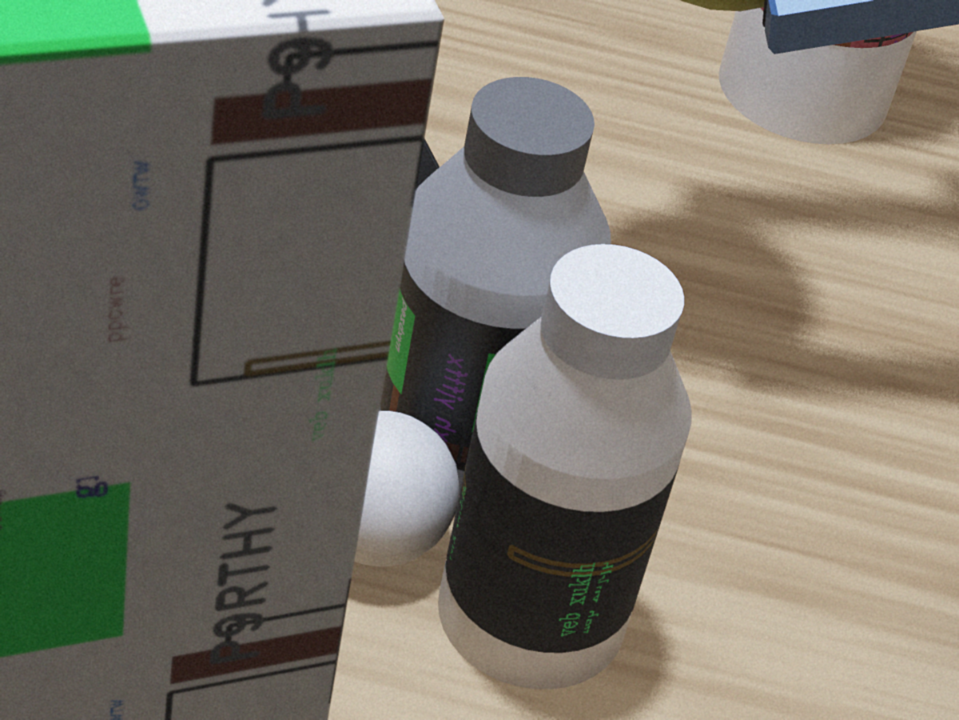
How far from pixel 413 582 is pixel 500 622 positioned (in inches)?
1.58

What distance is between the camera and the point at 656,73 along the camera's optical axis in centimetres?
71.6

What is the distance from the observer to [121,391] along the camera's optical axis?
0.254 m

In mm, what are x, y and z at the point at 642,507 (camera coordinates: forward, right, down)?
(480, 38, 34)

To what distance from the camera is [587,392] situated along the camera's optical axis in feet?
1.511

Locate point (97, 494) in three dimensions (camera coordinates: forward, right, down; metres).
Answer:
(0.266, -0.049, 0.017)

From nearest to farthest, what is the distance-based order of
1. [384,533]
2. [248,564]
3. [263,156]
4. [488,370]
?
[263,156] < [248,564] < [488,370] < [384,533]

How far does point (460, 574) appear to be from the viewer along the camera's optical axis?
0.511m

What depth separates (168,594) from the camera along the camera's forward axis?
0.285 meters

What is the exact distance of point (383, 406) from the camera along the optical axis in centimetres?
55.8

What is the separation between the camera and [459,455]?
1.791 feet

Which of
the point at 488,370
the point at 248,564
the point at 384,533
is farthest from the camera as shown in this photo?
the point at 384,533

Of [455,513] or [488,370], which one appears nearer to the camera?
[488,370]

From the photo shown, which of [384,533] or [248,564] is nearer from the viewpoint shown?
[248,564]

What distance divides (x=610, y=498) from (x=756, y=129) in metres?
0.262

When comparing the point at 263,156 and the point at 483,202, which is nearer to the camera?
the point at 263,156

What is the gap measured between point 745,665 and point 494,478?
9.9 centimetres

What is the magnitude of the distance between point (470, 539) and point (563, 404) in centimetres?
5.5

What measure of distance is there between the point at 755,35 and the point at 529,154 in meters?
0.222

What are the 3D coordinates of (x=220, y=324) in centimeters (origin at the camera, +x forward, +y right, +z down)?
(25.2, -3.1, -0.4)

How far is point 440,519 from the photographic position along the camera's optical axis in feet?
1.718

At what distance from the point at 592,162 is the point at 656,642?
7.65 inches

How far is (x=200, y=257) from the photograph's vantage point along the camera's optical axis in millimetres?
243
